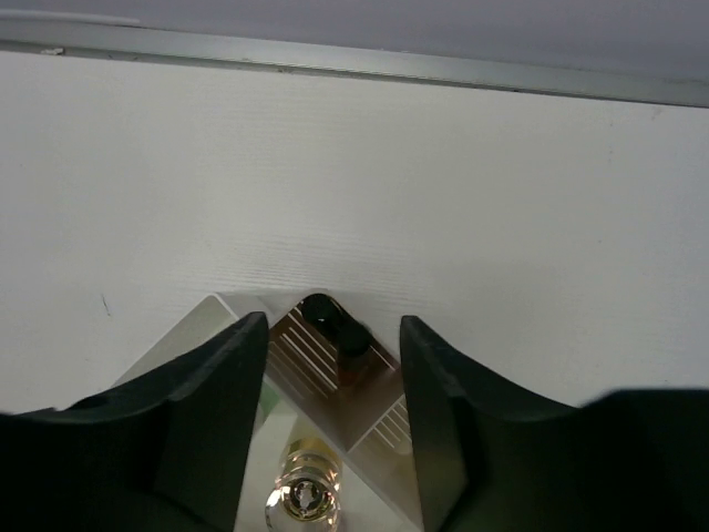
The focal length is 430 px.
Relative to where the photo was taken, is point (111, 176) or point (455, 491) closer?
point (455, 491)

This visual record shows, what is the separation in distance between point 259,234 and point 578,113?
0.263 metres

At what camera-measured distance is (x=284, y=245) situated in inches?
12.71

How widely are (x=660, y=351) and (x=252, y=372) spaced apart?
33.0 centimetres

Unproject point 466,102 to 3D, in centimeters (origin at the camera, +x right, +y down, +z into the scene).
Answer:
(9.0, -13.1, 33.2)

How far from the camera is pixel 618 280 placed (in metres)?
0.324

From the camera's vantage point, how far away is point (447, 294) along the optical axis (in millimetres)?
322

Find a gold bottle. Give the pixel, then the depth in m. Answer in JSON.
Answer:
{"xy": [299, 499], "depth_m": 0.213}

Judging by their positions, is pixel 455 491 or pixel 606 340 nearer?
pixel 455 491

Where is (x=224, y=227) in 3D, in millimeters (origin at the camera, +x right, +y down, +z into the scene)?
(-94, -34, 323)

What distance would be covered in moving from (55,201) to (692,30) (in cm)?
49.2

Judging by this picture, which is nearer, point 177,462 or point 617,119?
point 177,462

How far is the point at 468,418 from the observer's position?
6.3cm

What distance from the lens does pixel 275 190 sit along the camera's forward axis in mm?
325

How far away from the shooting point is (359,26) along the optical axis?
34.3cm

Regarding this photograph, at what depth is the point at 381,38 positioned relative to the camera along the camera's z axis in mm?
352

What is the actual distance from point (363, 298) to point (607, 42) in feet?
0.920

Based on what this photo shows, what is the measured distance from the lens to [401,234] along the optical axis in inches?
12.78
